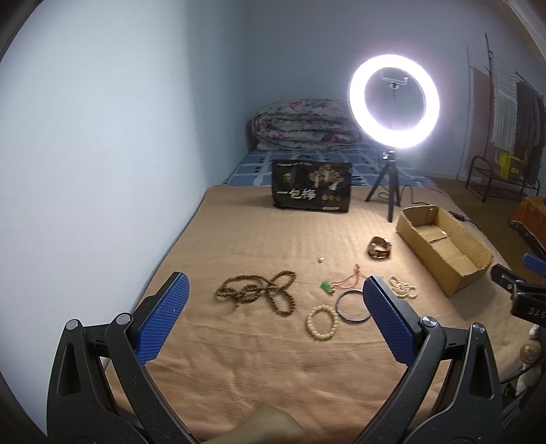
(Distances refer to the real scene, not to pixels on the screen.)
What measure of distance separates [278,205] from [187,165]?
314 mm

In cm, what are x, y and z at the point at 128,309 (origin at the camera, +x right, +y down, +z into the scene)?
(-30.1, 19.5, 32.8)

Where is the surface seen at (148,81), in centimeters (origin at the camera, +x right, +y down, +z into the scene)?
(-29.6, -31.9, 35.7)

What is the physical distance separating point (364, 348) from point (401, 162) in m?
1.19

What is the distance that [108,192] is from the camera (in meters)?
0.30

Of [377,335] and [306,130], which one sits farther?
[306,130]

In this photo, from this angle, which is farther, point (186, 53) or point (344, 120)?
point (344, 120)

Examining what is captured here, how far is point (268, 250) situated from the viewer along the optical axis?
482 millimetres

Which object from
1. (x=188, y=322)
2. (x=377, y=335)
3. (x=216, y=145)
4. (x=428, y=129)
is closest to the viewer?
(x=377, y=335)

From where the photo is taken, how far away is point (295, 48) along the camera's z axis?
4.105ft

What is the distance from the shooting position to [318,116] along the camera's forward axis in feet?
3.81

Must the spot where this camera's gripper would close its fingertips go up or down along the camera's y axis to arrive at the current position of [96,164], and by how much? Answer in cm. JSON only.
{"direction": "up", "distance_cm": 12.4}

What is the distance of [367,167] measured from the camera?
3.253 ft

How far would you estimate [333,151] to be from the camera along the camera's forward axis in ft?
4.12

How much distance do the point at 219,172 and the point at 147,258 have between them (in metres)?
0.53

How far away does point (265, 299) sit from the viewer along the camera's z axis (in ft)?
1.20

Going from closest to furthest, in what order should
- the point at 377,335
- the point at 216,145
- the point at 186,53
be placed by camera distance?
the point at 377,335 → the point at 186,53 → the point at 216,145

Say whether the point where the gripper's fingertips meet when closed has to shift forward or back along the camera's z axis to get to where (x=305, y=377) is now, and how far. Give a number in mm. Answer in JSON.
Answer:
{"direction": "forward", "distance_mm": 105}

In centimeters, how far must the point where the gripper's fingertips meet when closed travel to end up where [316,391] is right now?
23.5

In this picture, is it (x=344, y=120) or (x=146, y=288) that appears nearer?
(x=146, y=288)

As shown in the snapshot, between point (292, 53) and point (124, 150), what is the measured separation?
5.045 feet

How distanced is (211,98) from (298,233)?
62.1cm

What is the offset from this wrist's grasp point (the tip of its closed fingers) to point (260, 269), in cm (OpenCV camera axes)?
(-2.7, 7.8, 30.1)

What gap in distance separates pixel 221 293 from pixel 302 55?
5.561 ft

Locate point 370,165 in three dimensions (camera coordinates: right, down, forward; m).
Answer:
(0.520, -0.268, 1.020)

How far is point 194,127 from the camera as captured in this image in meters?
0.62

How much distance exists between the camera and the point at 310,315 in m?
0.33
